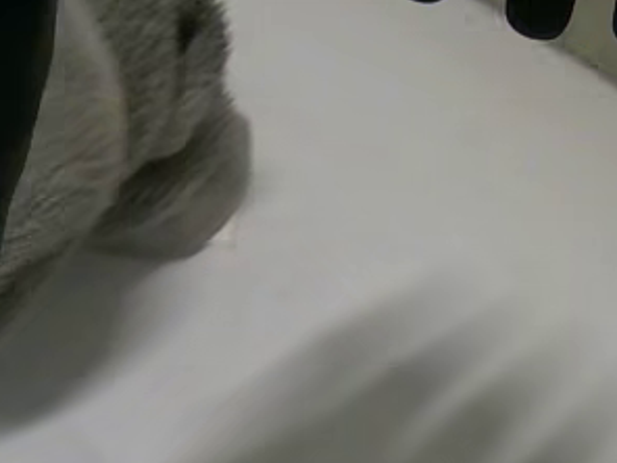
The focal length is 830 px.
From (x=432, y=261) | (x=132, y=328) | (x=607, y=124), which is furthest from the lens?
(x=607, y=124)

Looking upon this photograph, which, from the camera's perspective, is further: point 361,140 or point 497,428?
point 361,140

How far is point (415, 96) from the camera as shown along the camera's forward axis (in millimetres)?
455

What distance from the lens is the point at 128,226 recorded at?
26.0 cm

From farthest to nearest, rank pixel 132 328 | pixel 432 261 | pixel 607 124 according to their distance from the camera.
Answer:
pixel 607 124 → pixel 432 261 → pixel 132 328

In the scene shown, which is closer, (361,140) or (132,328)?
(132,328)

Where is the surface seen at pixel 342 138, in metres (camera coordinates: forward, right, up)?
(0.382, 0.016, 0.042)

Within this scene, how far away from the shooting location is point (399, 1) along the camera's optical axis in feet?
1.957

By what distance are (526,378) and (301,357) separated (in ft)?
0.270

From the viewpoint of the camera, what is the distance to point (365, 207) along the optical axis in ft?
1.106

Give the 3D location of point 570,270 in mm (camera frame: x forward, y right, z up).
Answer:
(351, 115, -17)

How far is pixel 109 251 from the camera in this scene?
264 millimetres

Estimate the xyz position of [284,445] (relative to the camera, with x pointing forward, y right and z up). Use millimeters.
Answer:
(219, -6, -58)

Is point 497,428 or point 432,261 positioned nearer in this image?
point 497,428

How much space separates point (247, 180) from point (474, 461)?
136 mm

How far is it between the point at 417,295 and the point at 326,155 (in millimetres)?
92

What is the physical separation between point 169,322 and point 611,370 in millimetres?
165

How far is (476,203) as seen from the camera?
1.224ft

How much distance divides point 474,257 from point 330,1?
26.6 cm

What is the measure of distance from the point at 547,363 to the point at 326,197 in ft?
0.359

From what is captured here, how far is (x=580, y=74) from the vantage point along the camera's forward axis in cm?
62.2

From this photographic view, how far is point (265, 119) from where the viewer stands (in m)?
0.371

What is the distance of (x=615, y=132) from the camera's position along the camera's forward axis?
538 mm
